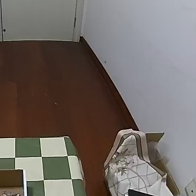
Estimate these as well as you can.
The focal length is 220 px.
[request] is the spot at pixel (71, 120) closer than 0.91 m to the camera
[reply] No
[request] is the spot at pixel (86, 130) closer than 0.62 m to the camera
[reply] No
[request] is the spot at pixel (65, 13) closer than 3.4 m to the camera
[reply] Yes
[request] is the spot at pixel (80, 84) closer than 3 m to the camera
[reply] Yes
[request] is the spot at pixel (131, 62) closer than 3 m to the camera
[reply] Yes
